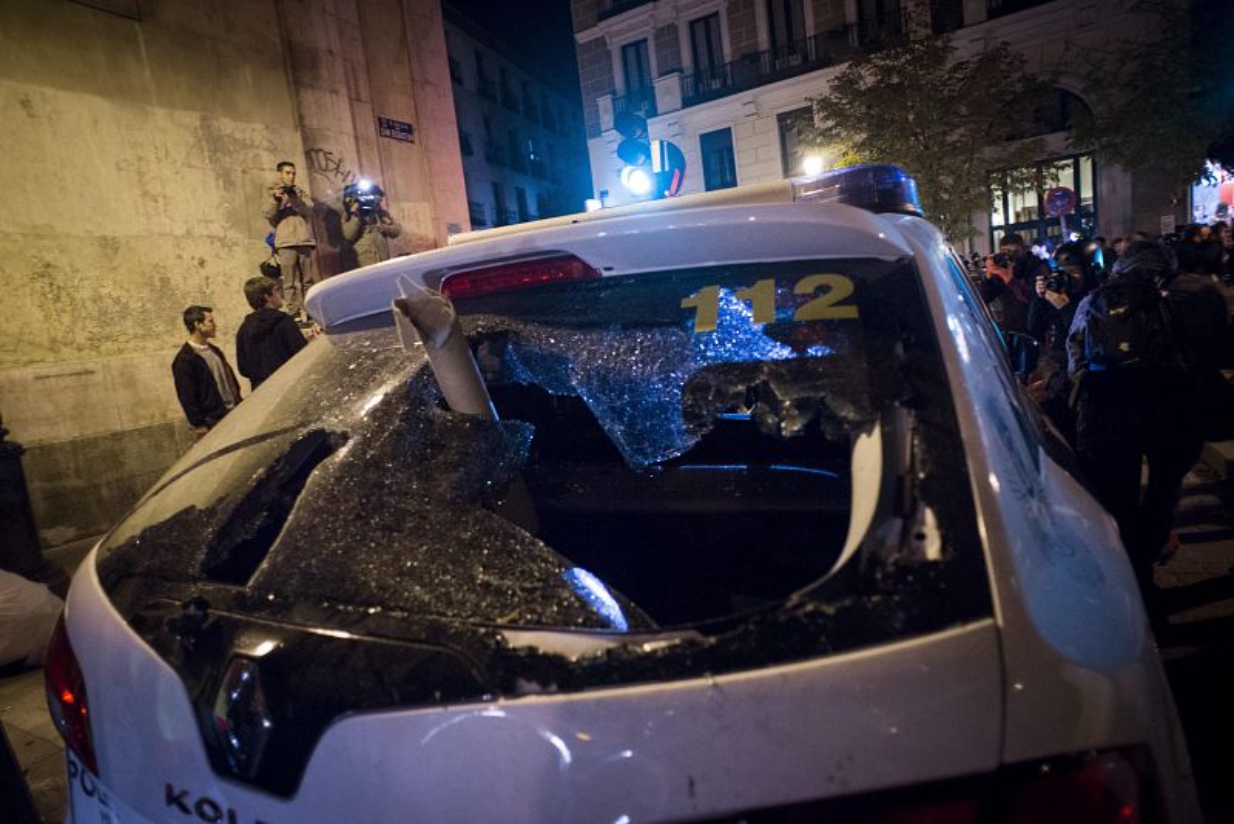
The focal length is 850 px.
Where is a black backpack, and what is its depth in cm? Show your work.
Location: (1129, 327)
Edges: (1092, 293), (1180, 368)
Size in pixels = √((1180 - 1092)² + (368 - 293)²) = 116 px
Physical size ≈ 38.8 cm
Depth = focal length × physical size / size in pixels = 850 × 38.8 / 116 = 284.3 cm
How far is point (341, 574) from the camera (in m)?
1.254
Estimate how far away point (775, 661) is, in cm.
105.2
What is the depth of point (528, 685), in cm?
107.5
